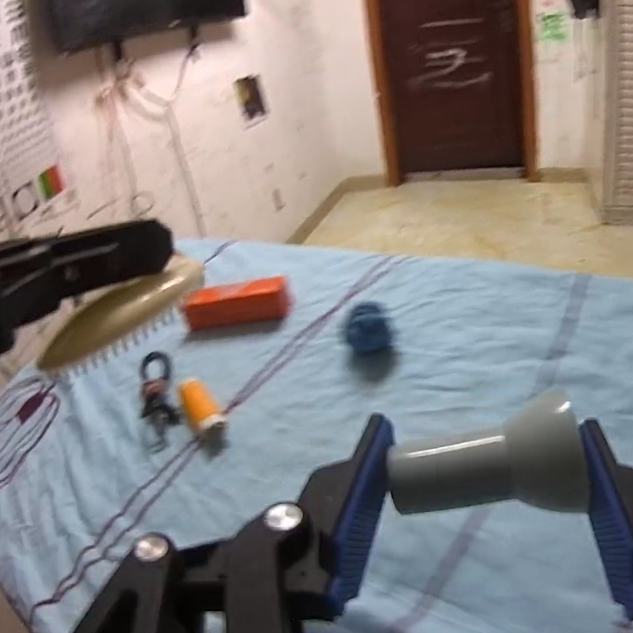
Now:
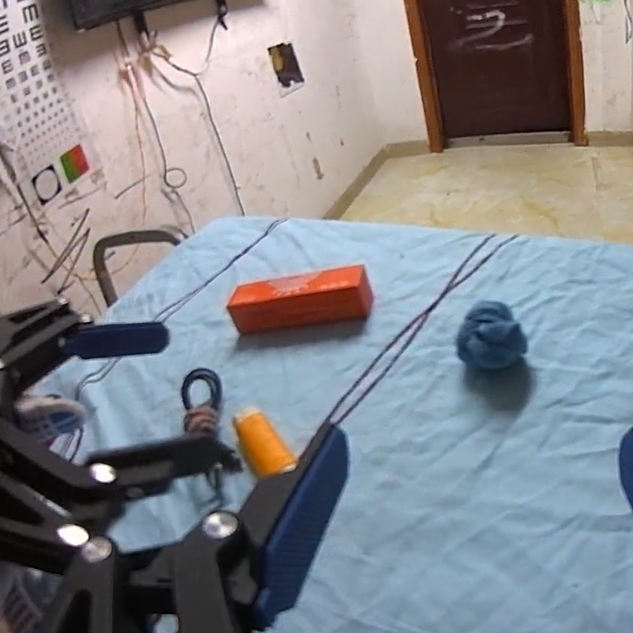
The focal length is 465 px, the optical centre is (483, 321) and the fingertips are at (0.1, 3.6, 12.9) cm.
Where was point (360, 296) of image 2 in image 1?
[279, 299]
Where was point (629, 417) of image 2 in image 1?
[468, 387]
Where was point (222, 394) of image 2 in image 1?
[172, 371]
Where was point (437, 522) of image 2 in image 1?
[312, 455]
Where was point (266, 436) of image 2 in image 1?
[200, 397]
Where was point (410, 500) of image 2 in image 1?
[296, 441]
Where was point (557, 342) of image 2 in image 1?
[423, 334]
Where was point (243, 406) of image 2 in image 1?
[187, 378]
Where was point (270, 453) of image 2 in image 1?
[201, 409]
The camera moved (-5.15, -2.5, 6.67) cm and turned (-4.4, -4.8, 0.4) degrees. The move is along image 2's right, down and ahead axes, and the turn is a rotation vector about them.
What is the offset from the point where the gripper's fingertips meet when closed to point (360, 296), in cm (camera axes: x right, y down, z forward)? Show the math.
Match in image 1: (279, 299)
Lens distortion: too large to triangulate
Estimated depth ≈ 25.8 cm
Right of the camera ≈ -7.0 cm
Down from the camera ≈ -1.4 cm
From the fingertips = (right, down, depth) − fingertips = (-7.0, -1.4, 25.8) − (0.1, 3.6, 12.9) = (-7.1, -5.0, 12.9) cm
Between the fingers? no
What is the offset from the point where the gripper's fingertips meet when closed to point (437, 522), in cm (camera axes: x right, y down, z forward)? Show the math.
Match in image 1: (312, 455)
Lens distortion: noticeable, but triangulation still works here
With the camera's turn undone = (312, 455) rotated by (4.4, 4.8, -0.4) degrees = (358, 415)
Shift in y = 415 − 522 = -107 px
Pixels from centre = 415 − 321 = 94 px
Depth = (focal length × move down − pixels from centre × move ahead) ÷ shift = (465 × (-2.5) − 94 × 6.67) ÷ (-107) = (-1162.5 − 626.98) ÷ (-107) = -1789.48 ÷ (-107) = 16.7 cm
Right of the camera ≈ -1.8 cm
Down from the camera ≈ 7.8 cm
From the fingertips = (right, down, depth) − fingertips = (-1.8, 7.8, 16.7) − (0.1, 3.6, 12.9) = (-1.9, 4.2, 3.8) cm
Between the fingers? no
